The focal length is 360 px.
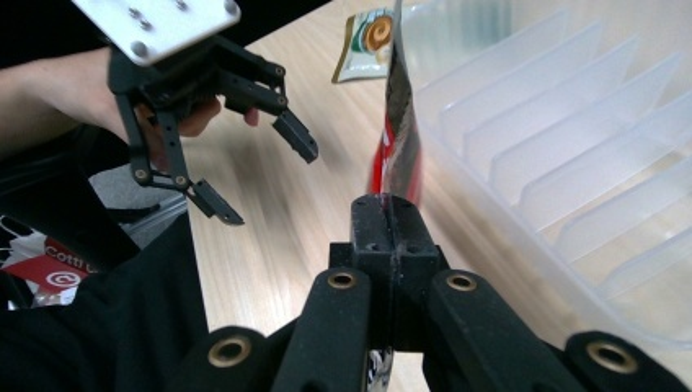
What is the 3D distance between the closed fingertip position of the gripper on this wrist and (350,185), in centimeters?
17.9

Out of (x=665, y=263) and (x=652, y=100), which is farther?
(x=652, y=100)

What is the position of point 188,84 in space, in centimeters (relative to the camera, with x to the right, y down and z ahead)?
(-10.1, -7.2, 22.6)

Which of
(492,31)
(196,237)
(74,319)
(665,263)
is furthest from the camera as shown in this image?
(74,319)

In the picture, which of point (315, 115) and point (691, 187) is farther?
point (315, 115)

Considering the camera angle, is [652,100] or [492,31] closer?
[652,100]

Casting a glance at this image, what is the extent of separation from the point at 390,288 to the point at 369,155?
0.766ft

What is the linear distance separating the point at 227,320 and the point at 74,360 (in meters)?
0.157

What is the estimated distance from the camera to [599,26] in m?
0.230

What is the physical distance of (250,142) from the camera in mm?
360

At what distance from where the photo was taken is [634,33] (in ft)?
0.708

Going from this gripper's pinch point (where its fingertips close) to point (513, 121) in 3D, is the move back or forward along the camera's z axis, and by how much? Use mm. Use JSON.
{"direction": "forward", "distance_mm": 105}

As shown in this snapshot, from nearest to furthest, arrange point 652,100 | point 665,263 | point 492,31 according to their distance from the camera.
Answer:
point 665,263
point 652,100
point 492,31

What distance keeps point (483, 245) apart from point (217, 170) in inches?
9.98

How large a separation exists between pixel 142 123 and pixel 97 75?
0.045 meters

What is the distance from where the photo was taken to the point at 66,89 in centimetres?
24.0

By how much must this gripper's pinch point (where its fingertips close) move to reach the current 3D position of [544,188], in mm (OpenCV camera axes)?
(100, -11, 81)

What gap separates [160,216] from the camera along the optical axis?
1.295m

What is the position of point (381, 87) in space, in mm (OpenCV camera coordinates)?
(35, -108, 352)

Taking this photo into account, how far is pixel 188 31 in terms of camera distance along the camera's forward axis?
0.608 feet

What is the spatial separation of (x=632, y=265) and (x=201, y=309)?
0.317 metres

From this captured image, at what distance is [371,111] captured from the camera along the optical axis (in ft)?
1.099

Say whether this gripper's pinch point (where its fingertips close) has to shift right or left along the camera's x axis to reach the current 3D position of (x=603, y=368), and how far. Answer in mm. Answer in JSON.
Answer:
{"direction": "right", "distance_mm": 29}

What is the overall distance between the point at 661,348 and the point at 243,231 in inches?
10.72

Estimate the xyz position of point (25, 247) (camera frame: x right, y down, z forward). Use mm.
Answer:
(-872, 140, 959)

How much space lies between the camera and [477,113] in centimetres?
23.1

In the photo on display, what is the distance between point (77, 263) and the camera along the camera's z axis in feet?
3.388
